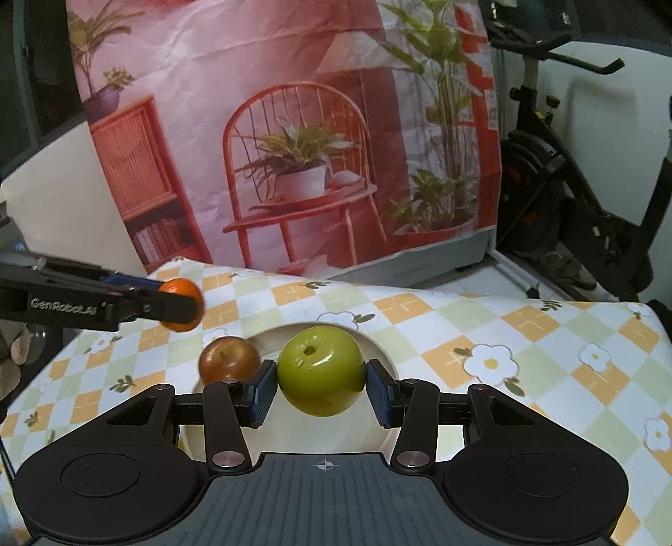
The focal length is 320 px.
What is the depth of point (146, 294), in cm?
16.2
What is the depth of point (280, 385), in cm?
13.9
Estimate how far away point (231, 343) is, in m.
0.278
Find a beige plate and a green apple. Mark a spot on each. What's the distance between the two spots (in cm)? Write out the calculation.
Beige plate: at (288, 431), depth ≈ 25.5 cm
Green apple: at (320, 364), depth ≈ 13.1 cm
Difference in the image plane ≈ 9.4 cm
Depth difference = 25.5 - 13.1 = 12.4 cm
Total distance = sqrt(difference in the image plane^2 + depth difference^2) = sqrt(9.4^2 + 12.4^2) = 15.6 cm
